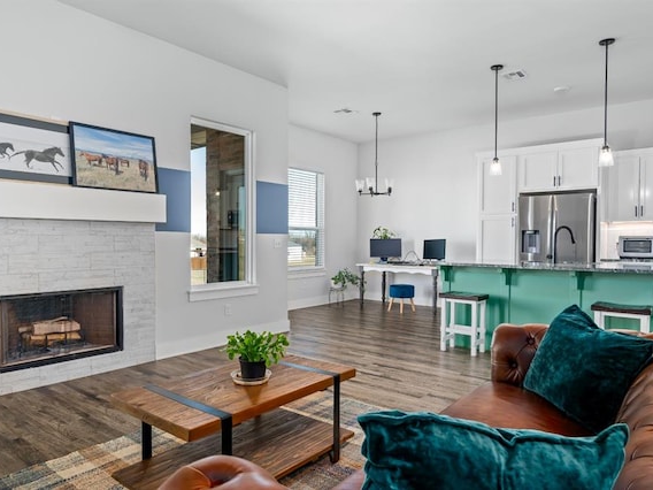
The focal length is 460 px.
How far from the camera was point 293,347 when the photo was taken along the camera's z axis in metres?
4.97

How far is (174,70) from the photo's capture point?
15.1ft

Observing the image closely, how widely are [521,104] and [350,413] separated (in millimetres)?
5197

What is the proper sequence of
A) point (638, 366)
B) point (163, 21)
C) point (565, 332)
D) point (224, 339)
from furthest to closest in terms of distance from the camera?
point (224, 339) > point (163, 21) > point (565, 332) > point (638, 366)

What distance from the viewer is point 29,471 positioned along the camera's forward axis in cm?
233

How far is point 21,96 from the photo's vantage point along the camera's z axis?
3.56 metres

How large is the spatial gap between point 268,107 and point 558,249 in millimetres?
4299

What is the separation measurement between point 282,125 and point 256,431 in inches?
162

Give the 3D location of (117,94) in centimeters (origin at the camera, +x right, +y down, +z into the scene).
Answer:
(-188, -135, 416)

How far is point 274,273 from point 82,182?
2.51 m

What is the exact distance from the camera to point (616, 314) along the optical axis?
395 centimetres

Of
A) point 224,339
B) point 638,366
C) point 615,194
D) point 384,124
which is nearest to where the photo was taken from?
point 638,366

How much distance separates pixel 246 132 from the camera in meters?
5.39

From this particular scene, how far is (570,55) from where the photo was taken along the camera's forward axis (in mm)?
4778

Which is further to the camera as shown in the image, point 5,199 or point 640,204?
point 640,204

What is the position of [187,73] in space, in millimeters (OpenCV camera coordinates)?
(-1421, -1763, 4739)

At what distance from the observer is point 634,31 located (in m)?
4.22

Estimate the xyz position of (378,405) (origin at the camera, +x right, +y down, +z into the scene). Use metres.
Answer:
(0.37, 1.13, 3.26)

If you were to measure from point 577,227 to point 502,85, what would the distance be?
7.07 feet

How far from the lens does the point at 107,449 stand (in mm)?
2570

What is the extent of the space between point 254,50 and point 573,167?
4.45 m

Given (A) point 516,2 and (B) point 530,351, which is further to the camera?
(A) point 516,2

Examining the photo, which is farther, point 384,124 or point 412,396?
point 384,124
